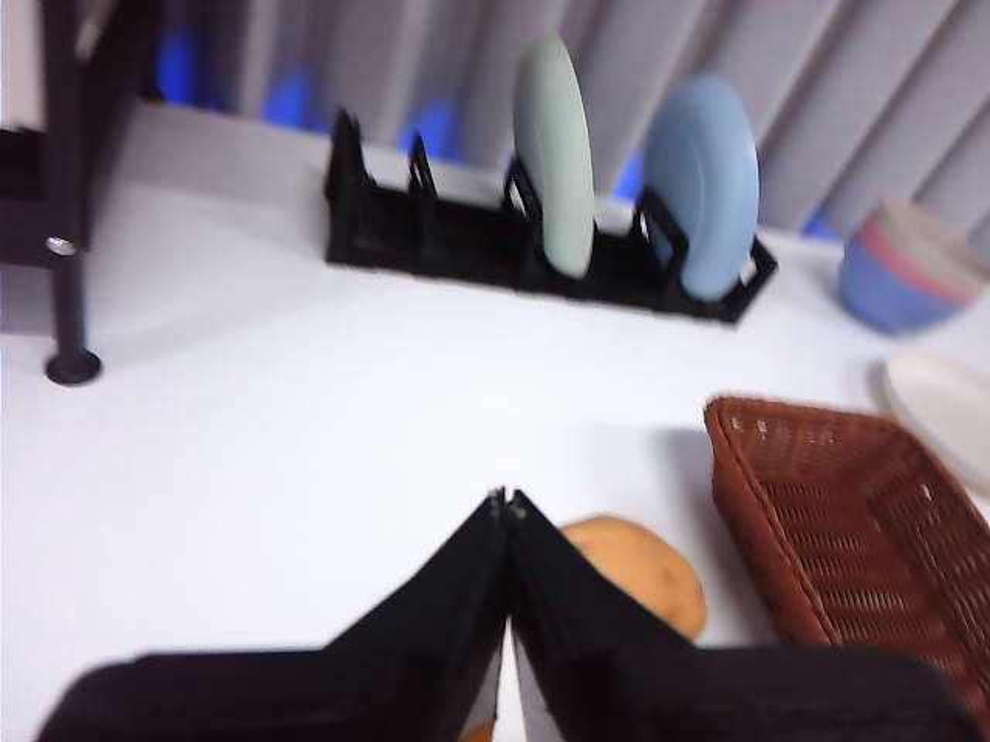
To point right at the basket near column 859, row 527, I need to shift 9.5 inches right and 7.8 inches down.
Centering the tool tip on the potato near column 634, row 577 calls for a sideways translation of 2.5 inches right.
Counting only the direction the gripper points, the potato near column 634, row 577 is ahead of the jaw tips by 6.8 inches.
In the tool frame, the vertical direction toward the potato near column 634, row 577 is down.
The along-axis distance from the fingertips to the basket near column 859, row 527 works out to 11.8 inches.
